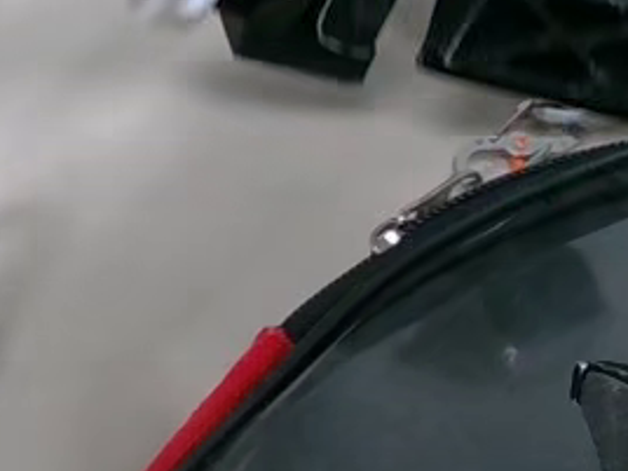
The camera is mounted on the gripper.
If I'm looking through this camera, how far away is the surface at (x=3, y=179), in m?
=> 0.212 meters, roughly.
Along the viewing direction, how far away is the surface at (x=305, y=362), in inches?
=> Maybe 5.8 inches.
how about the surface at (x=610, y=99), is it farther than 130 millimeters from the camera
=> yes
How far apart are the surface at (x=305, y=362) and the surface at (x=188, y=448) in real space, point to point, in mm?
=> Looks like 23 millimeters.
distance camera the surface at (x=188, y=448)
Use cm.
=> Maybe 14.0 centimeters.
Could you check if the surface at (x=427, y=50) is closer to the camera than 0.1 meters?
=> no
